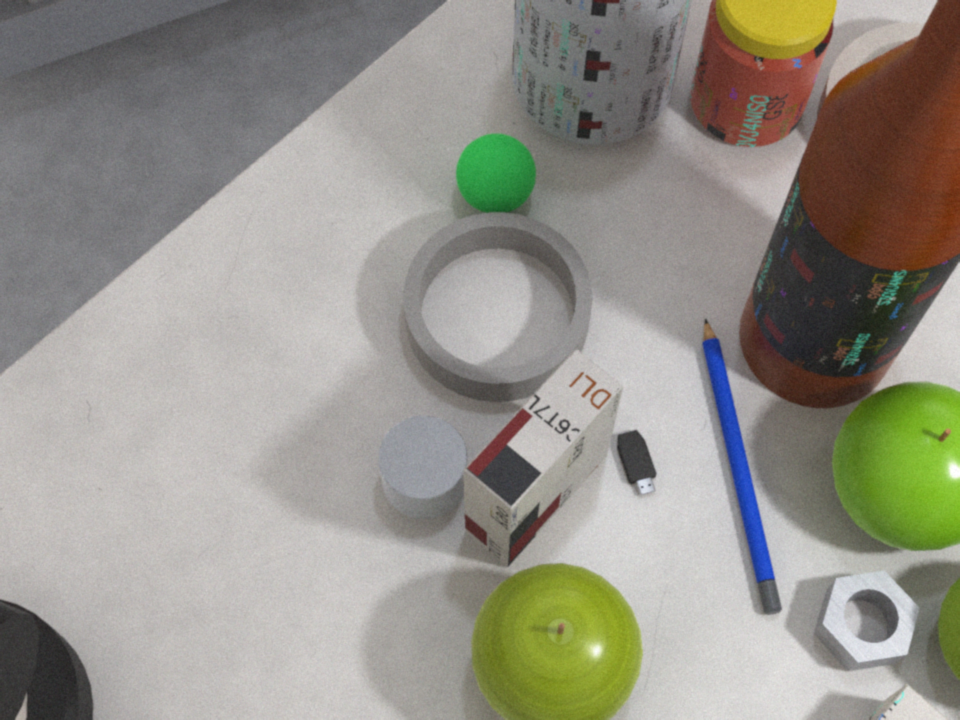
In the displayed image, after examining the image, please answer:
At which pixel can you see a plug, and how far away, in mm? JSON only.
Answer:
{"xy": [636, 461], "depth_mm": 712}

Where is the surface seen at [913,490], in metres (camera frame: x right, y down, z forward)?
(0.186, 0.056, 0.645)

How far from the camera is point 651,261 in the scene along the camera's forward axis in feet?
2.492

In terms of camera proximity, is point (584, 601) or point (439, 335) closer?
point (584, 601)

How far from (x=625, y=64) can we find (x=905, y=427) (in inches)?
8.46

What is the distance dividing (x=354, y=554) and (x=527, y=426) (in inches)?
4.88

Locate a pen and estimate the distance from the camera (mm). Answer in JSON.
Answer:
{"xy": [741, 473], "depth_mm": 707}

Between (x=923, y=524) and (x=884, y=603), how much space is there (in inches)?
1.96

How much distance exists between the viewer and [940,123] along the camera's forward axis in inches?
20.71

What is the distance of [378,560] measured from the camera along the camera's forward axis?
699 millimetres

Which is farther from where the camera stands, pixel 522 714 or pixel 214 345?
pixel 214 345

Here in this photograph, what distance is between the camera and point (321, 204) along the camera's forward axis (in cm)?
77.2

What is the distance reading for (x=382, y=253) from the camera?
76.1 cm

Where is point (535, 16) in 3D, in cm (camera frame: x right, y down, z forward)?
(2.6, -16.1, 70.5)

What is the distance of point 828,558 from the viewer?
27.53 inches

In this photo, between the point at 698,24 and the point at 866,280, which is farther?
the point at 698,24

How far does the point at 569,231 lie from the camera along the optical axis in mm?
766

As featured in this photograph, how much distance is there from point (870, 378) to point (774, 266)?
86mm

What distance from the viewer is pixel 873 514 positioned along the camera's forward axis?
66.0 centimetres
